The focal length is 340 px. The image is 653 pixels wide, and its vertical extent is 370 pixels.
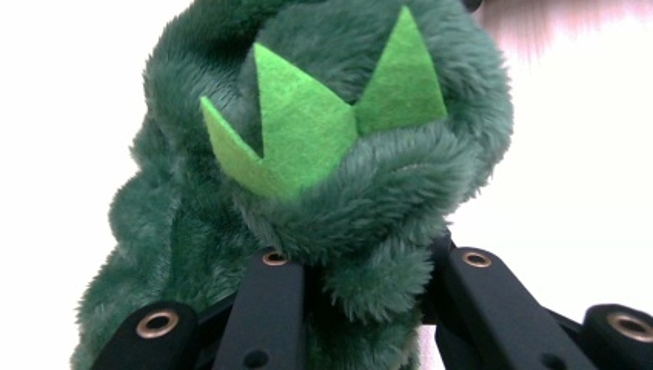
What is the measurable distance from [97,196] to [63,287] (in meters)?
0.044

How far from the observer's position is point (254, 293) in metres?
0.063

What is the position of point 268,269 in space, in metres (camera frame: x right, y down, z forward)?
(-0.012, 0.018, 0.071)

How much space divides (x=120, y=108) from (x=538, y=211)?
8.61 inches

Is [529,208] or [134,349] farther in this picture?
[529,208]

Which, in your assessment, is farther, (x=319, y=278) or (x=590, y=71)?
(x=590, y=71)

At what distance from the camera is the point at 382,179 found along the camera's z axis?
0.230 feet

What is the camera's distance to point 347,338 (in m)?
0.074

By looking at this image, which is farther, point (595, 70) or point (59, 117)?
point (59, 117)

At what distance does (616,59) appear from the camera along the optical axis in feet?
0.556

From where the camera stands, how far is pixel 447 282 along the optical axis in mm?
71

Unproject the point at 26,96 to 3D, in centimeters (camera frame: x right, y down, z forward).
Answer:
(-18.8, -5.6, 20.8)

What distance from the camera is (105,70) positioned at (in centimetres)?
21.3

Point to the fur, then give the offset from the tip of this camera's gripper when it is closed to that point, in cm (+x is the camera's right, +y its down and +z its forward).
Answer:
[331,191], offset (-0.8, -0.6, -4.1)

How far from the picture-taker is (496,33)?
0.622 feet

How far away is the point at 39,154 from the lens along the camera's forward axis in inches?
7.08

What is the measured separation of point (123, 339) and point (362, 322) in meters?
0.045

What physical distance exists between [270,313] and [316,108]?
0.042 meters
